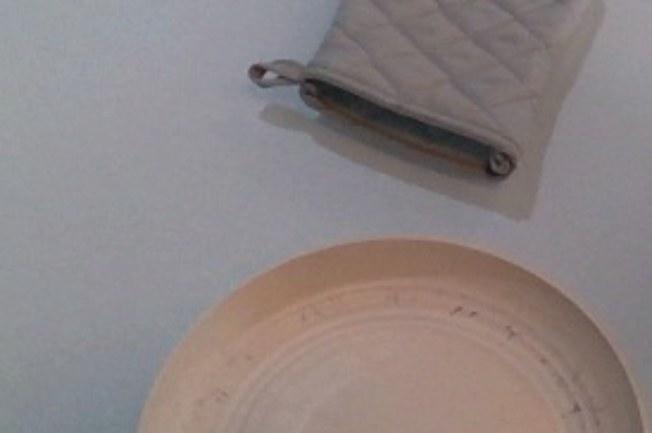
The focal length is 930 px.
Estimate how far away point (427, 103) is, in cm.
55.6
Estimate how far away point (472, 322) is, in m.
0.488
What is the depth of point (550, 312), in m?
0.476
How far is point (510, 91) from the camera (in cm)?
56.1
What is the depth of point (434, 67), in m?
0.573
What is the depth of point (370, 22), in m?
0.609
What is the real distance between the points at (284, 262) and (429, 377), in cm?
10.3
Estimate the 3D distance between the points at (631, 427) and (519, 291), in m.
0.098
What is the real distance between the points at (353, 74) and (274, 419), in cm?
23.0
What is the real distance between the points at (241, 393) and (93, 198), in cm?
20.0
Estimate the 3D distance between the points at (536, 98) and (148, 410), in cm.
29.5
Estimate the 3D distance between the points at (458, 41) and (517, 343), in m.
0.224
